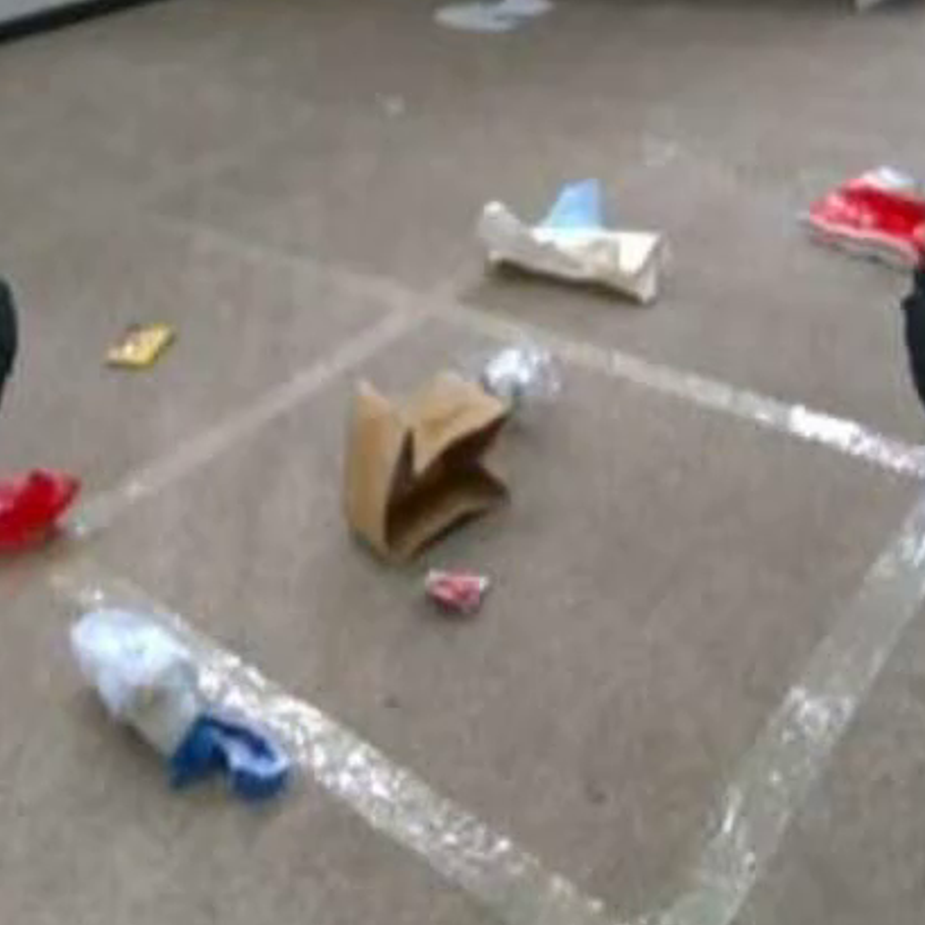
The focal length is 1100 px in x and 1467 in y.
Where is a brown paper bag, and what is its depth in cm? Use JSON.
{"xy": [417, 478], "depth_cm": 94.0}
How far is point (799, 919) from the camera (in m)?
0.601
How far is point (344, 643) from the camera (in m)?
0.834
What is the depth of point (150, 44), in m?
2.808
